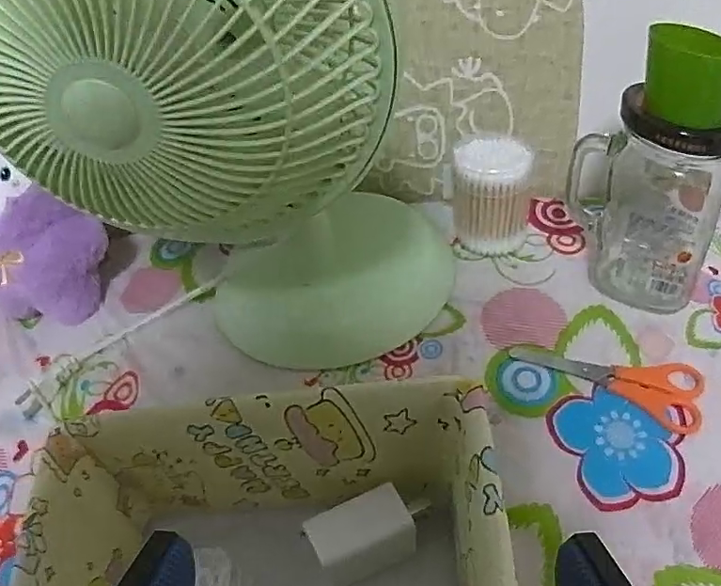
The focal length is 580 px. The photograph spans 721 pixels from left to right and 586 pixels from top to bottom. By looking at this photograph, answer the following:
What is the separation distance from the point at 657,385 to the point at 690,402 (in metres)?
0.024

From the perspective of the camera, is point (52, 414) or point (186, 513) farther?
point (52, 414)

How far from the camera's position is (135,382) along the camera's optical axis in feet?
1.265

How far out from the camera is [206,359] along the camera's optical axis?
39.1 centimetres

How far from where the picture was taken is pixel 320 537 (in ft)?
0.779

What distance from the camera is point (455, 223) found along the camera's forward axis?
1.416 ft

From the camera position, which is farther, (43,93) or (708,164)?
(708,164)

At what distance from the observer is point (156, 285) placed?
459 mm

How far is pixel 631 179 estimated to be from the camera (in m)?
0.312

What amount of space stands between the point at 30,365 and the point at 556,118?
18.36 inches

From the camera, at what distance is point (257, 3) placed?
171 mm

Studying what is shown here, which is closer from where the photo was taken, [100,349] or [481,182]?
[481,182]

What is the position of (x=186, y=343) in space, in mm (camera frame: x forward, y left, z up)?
(406, 126, -34)

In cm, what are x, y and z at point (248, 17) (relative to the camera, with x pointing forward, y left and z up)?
(17.3, 3.6, 9.2)

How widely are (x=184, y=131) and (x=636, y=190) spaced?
0.251 m

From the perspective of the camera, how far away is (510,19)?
378 millimetres

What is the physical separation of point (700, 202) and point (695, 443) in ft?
0.462
